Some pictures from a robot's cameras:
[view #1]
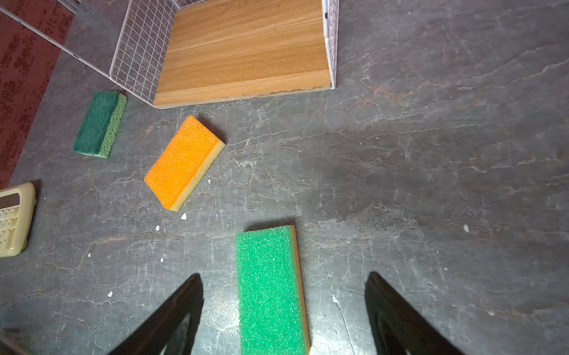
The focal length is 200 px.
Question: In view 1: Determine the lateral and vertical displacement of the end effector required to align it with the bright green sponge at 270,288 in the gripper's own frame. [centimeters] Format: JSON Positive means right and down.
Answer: {"right_cm": -0.9, "down_cm": 10.7}

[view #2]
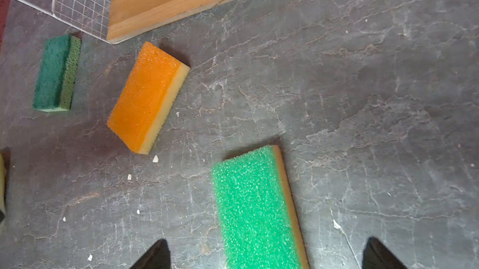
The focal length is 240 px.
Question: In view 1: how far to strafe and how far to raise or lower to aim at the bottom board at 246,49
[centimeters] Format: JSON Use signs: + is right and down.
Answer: {"right_cm": -4.8, "down_cm": -10.7}

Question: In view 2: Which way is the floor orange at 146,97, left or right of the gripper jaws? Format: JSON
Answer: {"value": "left"}

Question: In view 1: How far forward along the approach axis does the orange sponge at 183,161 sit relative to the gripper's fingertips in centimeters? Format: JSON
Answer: {"value_cm": 19.6}

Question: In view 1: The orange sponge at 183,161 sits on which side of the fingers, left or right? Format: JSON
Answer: {"value": "left"}

